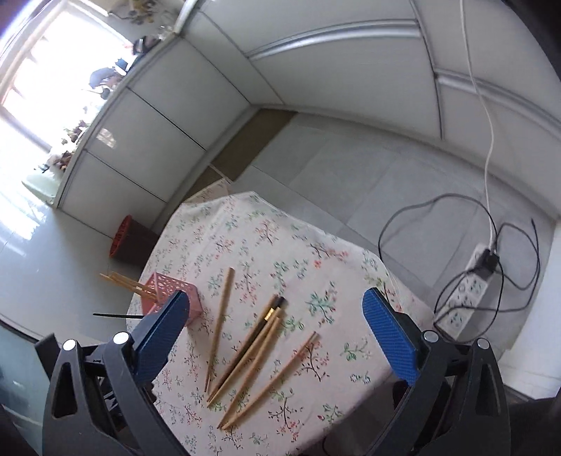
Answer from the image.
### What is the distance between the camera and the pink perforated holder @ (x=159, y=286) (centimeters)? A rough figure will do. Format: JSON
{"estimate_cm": 33}

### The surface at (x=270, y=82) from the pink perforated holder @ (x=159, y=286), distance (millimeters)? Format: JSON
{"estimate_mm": 892}

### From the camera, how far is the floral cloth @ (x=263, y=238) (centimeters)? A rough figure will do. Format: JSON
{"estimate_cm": 37}

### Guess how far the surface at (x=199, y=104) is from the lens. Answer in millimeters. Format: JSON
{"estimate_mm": 1005}

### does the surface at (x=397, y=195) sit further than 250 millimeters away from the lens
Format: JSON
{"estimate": true}

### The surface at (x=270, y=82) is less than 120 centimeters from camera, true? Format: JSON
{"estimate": true}

